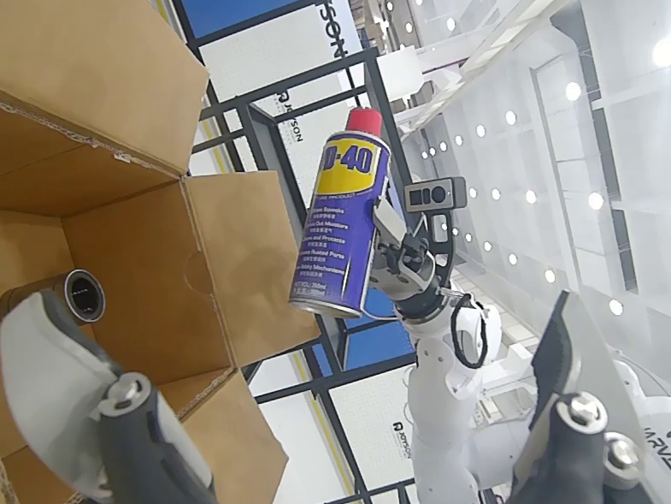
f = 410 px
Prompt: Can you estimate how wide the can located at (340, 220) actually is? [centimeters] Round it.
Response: around 6 centimeters

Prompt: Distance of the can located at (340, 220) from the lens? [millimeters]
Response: around 345 millimeters

